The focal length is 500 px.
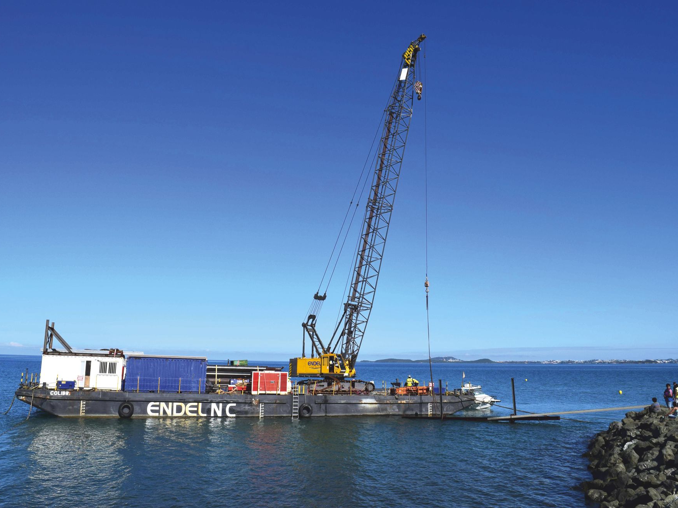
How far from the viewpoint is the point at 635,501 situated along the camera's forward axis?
82.8 feet

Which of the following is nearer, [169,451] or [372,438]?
[169,451]

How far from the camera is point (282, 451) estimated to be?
40.5 meters

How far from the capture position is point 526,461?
38205mm

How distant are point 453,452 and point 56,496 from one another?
28.8 metres

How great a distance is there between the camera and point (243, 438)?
45.3m

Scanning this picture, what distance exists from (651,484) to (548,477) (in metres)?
7.63

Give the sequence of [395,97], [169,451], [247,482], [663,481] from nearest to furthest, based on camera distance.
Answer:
[663,481]
[247,482]
[169,451]
[395,97]

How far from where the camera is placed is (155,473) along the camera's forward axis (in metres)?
33.5

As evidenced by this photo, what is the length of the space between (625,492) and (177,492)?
25.3m

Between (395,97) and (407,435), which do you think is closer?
(407,435)

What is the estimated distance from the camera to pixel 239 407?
5567 cm

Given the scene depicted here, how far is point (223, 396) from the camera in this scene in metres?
55.5

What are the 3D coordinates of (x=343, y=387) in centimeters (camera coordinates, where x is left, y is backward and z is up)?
(-62, -6372, -1711)

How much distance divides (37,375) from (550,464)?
55.5 meters

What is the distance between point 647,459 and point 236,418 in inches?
1569

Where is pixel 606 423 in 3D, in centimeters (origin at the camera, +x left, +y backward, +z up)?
(-3025, -5531, -1921)

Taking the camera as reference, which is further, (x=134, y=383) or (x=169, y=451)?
(x=134, y=383)

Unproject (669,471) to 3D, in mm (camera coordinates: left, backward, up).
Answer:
(-18628, -27475, -12233)

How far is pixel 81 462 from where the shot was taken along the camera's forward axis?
36.1 metres

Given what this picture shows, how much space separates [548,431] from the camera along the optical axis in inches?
1979

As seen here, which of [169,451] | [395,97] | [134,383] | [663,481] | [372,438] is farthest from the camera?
[395,97]

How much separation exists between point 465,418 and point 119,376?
39.5 m
